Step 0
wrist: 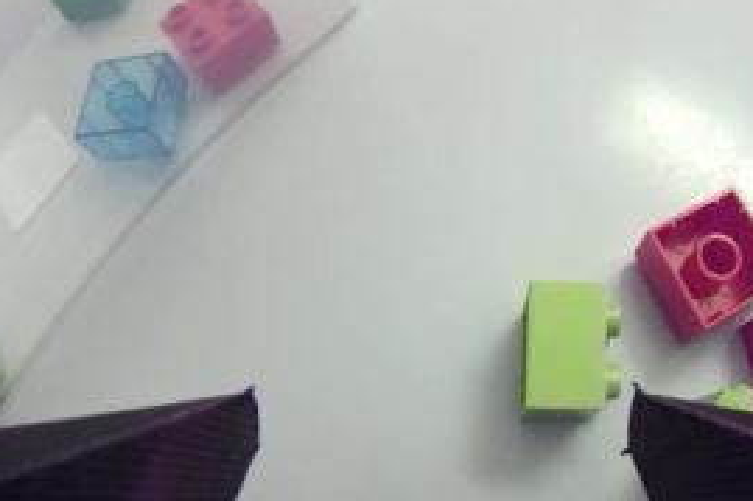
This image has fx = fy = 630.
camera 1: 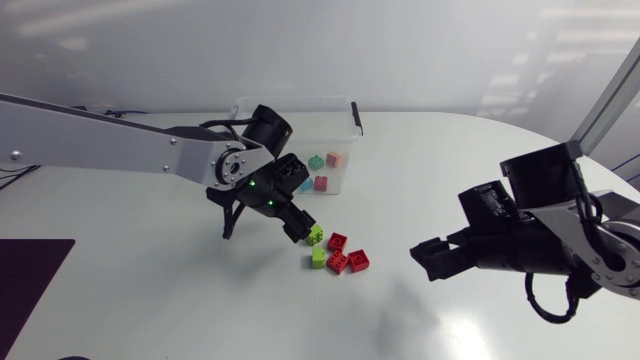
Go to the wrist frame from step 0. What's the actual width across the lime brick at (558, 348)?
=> 2.1 centimeters
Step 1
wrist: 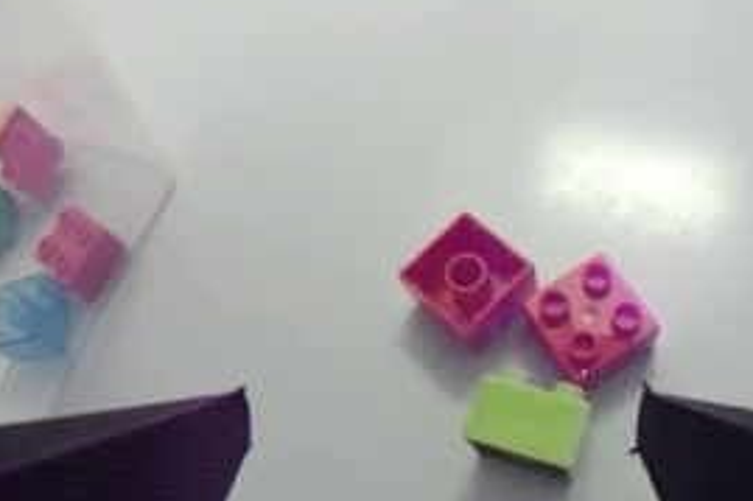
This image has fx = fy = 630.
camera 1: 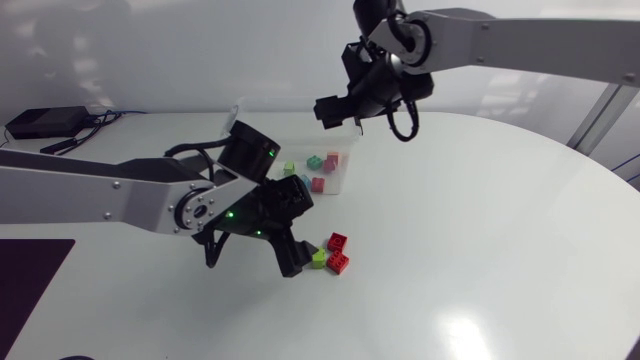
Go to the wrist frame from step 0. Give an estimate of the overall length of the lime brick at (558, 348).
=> 3.3 centimeters
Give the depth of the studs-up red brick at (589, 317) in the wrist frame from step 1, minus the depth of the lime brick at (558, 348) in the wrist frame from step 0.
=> 4.2 centimeters
